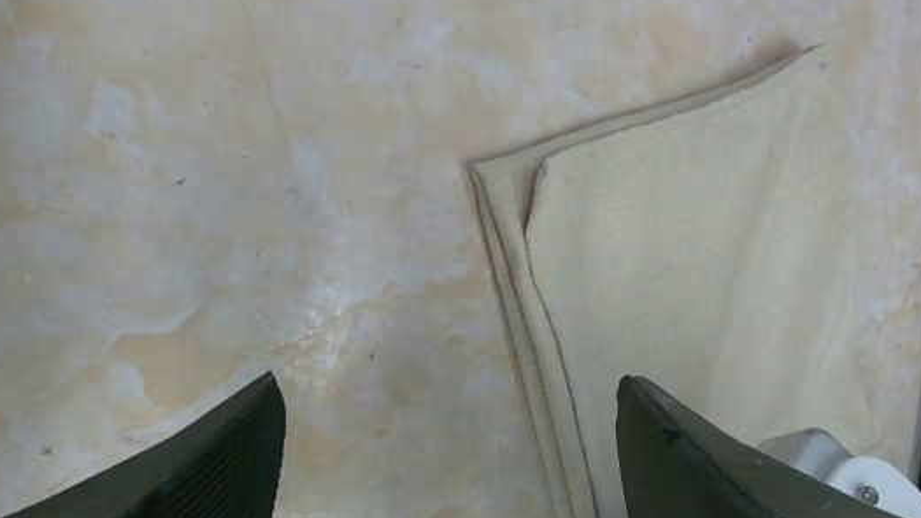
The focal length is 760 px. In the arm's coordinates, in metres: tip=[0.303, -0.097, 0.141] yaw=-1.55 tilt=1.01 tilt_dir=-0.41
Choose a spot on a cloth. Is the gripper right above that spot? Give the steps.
Cloth: at (669, 220)
Going straight down, the gripper lands at: (242, 359)
Error right in the picture ≈ 0.206 m
Error up in the picture ≈ 0.060 m
Picture right, in the arm's axes = (cos(yaw), sin(yaw)) = (cos(-1.55), sin(-1.55)) = (0.021, -1.000)
Picture up, in the arm's axes = (-sin(yaw), cos(yaw)) = (1.000, 0.021)
Move = error right · picture right + error up · picture up = 0.206 · (0.021, -1.000) + 0.060 · (1.000, 0.021) = (0.064, -0.205) m
New position = tip + move = (0.303, -0.097) + (0.064, -0.205) = (0.367, -0.302) m
Length of the move = √(0.064² + (-0.205)²) = 0.215 m
Lined up (within 0.02 m)? 0.215 ≥ 0.02, so no
